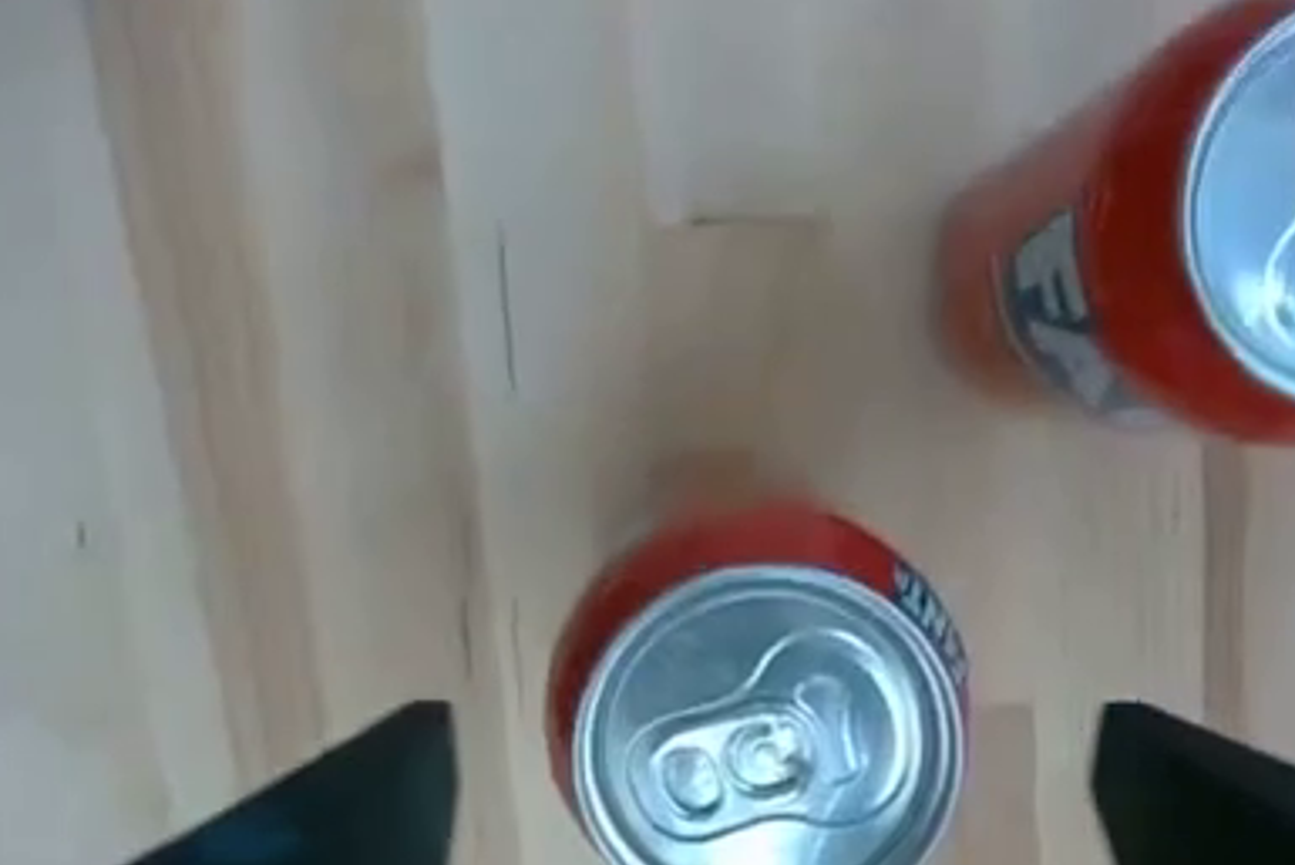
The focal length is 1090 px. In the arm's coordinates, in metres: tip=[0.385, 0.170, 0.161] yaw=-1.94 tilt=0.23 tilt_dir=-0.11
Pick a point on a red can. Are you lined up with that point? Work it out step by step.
Red can: at (765, 748)
Going straight down, the gripper lands at: (795, 663)
Error right in the image ≈ -0.004 m
Error up in the image ≈ -0.012 m
Image right, in the arm's axes = (cos(yaw), sin(yaw)) = (cos(-1.94), sin(-1.94)) = (-0.361, -0.933)
Image up, in the arm's axes = (-sin(yaw), cos(yaw)) = (0.933, -0.361)
Move = error right × image right + error up × image up = -0.004 × (-0.361, -0.933) + (-0.012) × (0.933, -0.361) = (-0.010, 0.008) m
Goal = tip + move = (0.385, 0.170) + (-0.010, 0.008) = (0.375, 0.178) m
Length of the move = √((-0.010)² + 0.008²) = 0.013 m
Lined up (within 0.02 m)? 0.013 < 0.02, so yes
